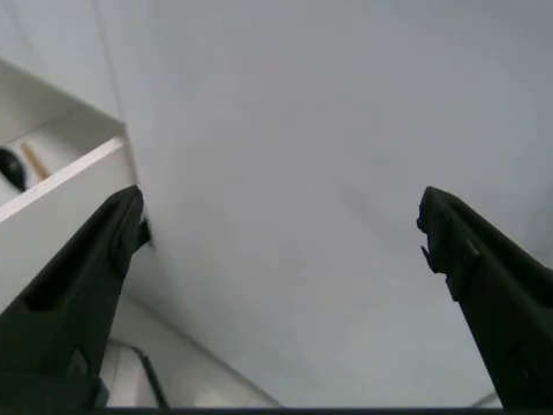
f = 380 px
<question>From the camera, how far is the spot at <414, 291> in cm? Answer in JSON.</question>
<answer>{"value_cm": 28.5}</answer>
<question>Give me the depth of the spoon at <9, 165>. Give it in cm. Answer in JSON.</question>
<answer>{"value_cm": 55.0}</answer>
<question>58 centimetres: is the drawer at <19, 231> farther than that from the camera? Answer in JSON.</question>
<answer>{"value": false}</answer>
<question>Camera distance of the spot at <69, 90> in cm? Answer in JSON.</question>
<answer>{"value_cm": 39.6}</answer>
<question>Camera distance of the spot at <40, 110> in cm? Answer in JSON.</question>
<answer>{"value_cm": 61.6}</answer>
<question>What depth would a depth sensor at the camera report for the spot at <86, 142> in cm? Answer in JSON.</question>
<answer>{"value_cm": 59.0}</answer>
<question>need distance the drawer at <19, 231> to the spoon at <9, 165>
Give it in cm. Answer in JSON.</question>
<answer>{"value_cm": 27.2}</answer>
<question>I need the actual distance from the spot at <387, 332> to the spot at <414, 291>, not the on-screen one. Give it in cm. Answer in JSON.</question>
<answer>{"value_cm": 6.5}</answer>
